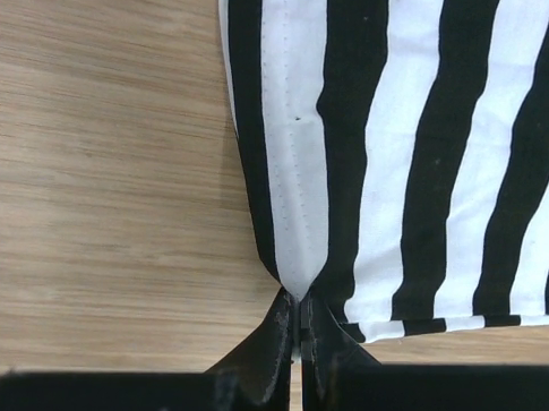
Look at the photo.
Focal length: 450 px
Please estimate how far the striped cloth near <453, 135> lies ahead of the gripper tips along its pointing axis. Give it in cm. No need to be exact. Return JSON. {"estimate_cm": 5}
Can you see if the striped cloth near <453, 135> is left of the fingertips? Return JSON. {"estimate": false}
